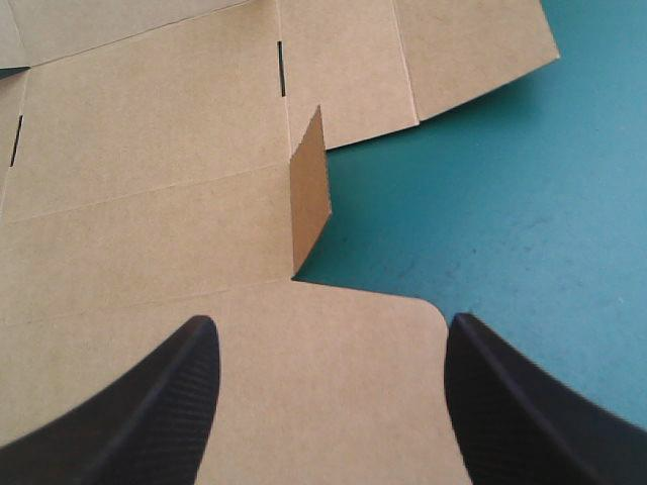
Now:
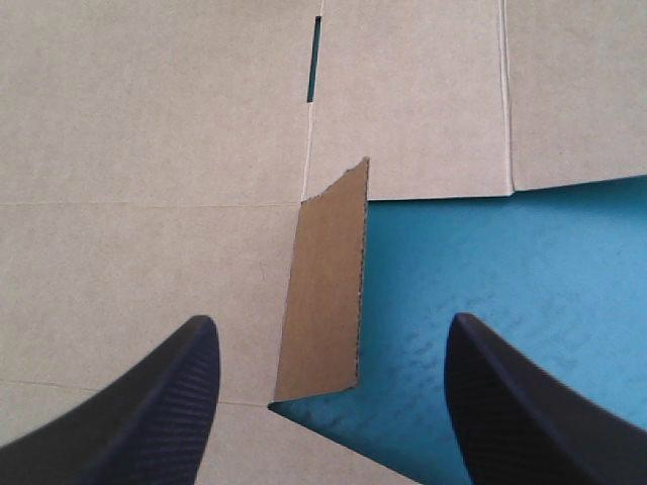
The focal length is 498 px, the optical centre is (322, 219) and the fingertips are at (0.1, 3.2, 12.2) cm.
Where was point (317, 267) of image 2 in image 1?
[304, 183]
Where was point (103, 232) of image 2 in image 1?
[162, 207]
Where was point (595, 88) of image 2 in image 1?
[455, 49]
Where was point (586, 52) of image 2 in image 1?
[447, 28]
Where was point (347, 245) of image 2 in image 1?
[318, 165]
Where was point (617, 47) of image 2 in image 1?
[463, 22]
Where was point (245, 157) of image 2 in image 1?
[247, 139]
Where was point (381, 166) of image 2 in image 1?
[337, 124]
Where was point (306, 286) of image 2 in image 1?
[301, 199]
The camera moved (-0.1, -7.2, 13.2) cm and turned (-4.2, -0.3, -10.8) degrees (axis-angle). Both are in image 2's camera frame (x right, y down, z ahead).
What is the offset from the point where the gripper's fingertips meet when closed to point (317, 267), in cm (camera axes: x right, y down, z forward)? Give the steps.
Same point in image 1: (304, 183)
Lens distortion: small
Without the rotation = (304, 183) rotated by (4.2, 0.3, 10.8) degrees = (317, 144)
Shift in y = 144 - 267 = -123 px
Pixels from centre = 144 - 219 = -75 px
Depth = (focal length * move down - pixels from centre * move ahead) / shift = (498 * (-7.2) - (-75) * 13.2) / (-123) = (-3585.6 - (-990)) / (-123) = -2595.6 / (-123) = 21.1 cm
Right of the camera = (x - centre x) * depth / focal length = (317 - 322) * 21.1 / 498 = -0.2 cm
Down from the camera = (y - centre y) * depth / focal length = (267 - 219) * 21.1 / 498 = 2.0 cm
From the fingertips = (right, down, depth) - fingertips = (-0.2, 2.0, 21.1) - (0.1, 3.2, 12.2) = (-0.3, -1.2, 8.9) cm
Between the fingers? no
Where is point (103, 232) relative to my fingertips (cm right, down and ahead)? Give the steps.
Same point in image 1: (162, 207)
Lens distortion: small
Without the rotation = (162, 207) rotated by (4.2, 0.3, 10.8) degrees = (172, 141)
Shift in y = 141 - 232 = -91 px
Pixels from centre = 141 - 219 = -78 px
Depth = (focal length * move down - pixels from centre * move ahead) / shift = (498 * (-7.2) - (-78) * 13.2) / (-91) = (-3585.6 - (-1029.6)) / (-91) = -2556 / (-91) = 28.1 cm
Right of the camera ~ -12.2 cm
Down from the camera ~ 0.8 cm
From the fingertips = (right, down, depth) - fingertips = (-12.2, 0.8, 28.1) - (0.1, 3.2, 12.2) = (-12.3, -2.4, 15.9) cm
Between the fingers? no
